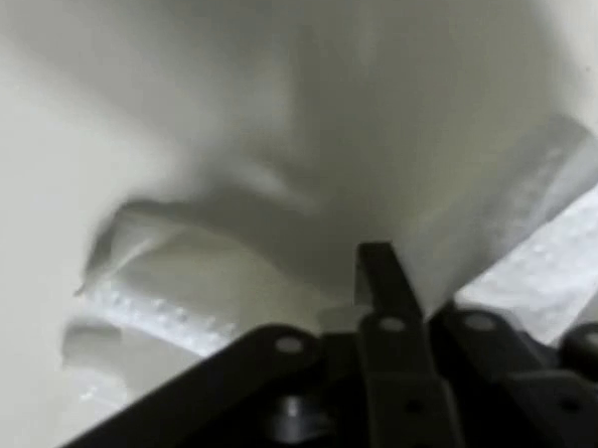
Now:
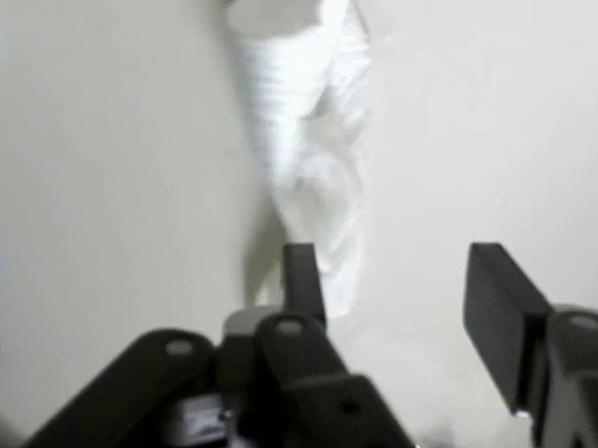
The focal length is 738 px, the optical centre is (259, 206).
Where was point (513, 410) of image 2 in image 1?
on the gripper
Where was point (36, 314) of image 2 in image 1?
out of view
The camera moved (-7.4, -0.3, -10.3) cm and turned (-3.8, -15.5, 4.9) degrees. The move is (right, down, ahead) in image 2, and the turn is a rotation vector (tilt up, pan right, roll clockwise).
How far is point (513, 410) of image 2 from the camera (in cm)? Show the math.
Match in image 1: it moves with the camera, so can't triangulate
Estimated depth ≈ 14.3 cm
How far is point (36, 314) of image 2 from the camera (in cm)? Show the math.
Match in image 1: out of view, so can't triangulate
Estimated depth ≈ 27.8 cm
